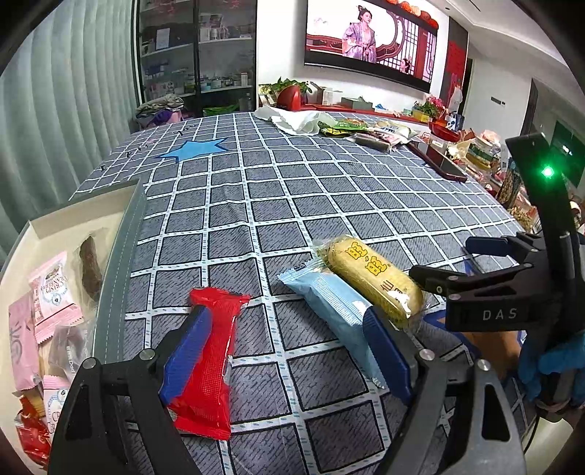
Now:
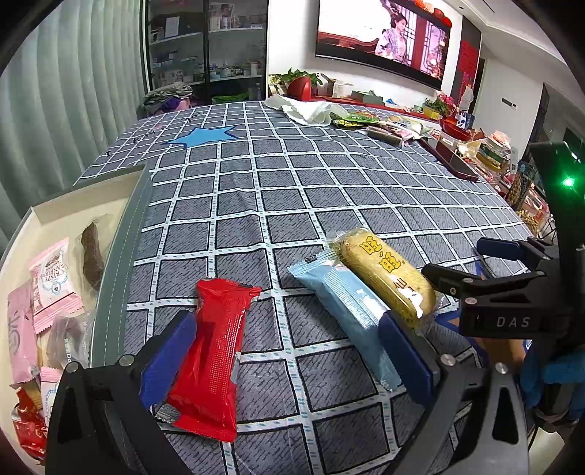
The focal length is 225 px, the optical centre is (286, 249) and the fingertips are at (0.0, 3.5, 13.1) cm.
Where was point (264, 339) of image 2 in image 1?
[256, 343]
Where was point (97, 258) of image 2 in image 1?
[95, 270]
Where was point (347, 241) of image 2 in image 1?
[332, 247]
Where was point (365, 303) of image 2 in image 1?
[352, 304]
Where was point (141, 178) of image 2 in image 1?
[136, 192]
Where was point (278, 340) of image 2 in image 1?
[269, 344]
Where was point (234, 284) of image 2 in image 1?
[225, 292]
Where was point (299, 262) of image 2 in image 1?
[289, 270]
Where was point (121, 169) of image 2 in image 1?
[116, 184]
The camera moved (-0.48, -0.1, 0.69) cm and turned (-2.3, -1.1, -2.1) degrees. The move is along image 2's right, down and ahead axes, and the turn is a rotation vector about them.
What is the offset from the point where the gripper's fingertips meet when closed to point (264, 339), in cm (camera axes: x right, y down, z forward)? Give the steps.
Match in image 1: (256, 343)
Lens distortion: small
Corrected for the turn = (256, 343) rotated by (2.3, 1.1, 2.1) degrees = (258, 331)
Shift in y = 331 - 339 = -8 px, too small to triangulate
Depth by eye ≈ 11.7 cm
Right of the camera ≈ -1.2 cm
Down from the camera ≈ 5.0 cm
Offset = (right, down, depth) - fingertips = (-1.2, 5.0, 11.7) - (0.0, 3.5, 13.1) = (-1.2, 1.5, -1.4) cm
Between the fingers? maybe
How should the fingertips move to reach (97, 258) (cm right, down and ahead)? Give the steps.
Match in image 1: (95, 270)
Lens distortion: too large to triangulate
Depth by eye ≈ 12.9 cm
Right of the camera ≈ -14.7 cm
Down from the camera ≈ 0.7 cm
Offset = (right, down, depth) - fingertips = (-14.7, 0.7, 12.9) - (0.0, 3.5, 13.1) = (-14.7, -2.8, -0.2) cm
Between the fingers? no
